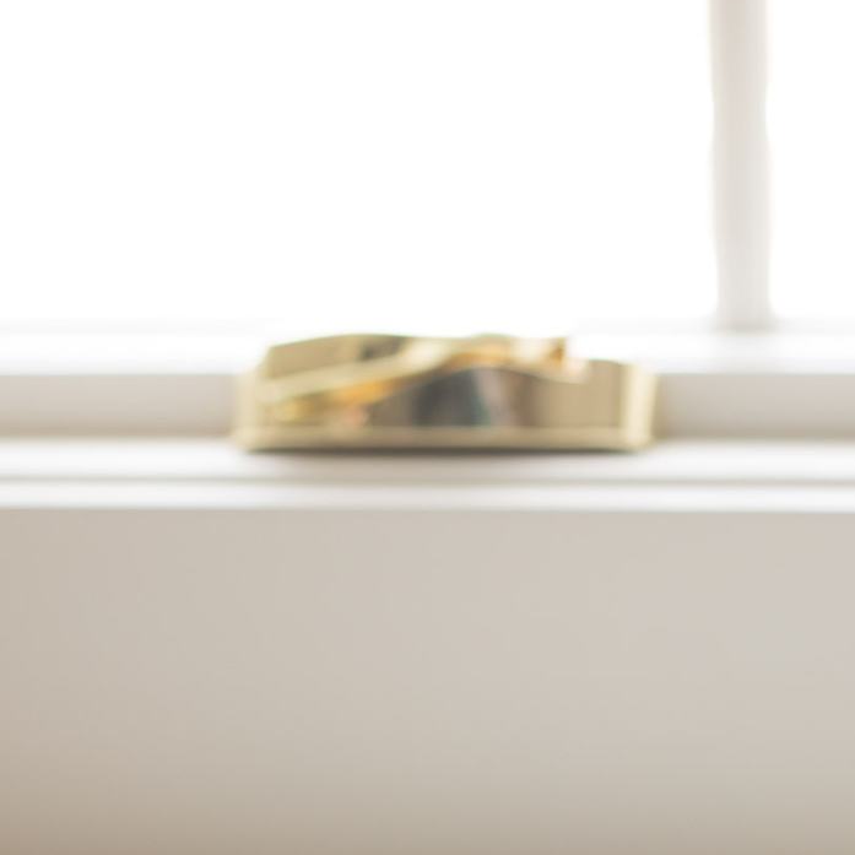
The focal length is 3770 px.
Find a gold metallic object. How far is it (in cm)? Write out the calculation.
Position in the image: (442, 394)
Edges: (239, 394), (649, 399)
Apparent size = sqrt((649 - 239)^2 + (399 - 394)^2) = 410 px
Actual size: about 14.1 cm
Distance from the camera = focal length * actual size / apparent size = 3770 * 14.1 / 410 = 129.7 cm
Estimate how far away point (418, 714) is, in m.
1.26
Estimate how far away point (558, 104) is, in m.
1.38
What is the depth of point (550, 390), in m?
1.29
